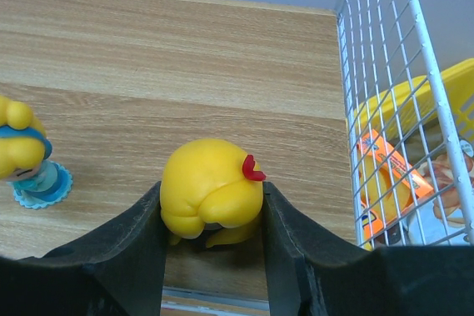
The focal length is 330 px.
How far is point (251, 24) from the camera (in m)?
0.217
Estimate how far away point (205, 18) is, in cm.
21.8
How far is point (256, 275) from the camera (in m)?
0.139
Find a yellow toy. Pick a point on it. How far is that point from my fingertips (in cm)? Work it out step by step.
Where the fingertips would meet: pixel (216, 189), depth ≈ 14.9 cm
Yellow toy: pixel (212, 183), depth ≈ 10.9 cm
Forward = object depth − fingertip depth = 10.9 − 14.9 = -4.0 cm
Right of the fingertips ≈ 0.0 cm
Down from the fingertips ≈ -0.7 cm
Straight-line distance = √(forward² + right² + down²) = √((-4.0)² + 0.0² + (-0.7)²) = 4.1 cm
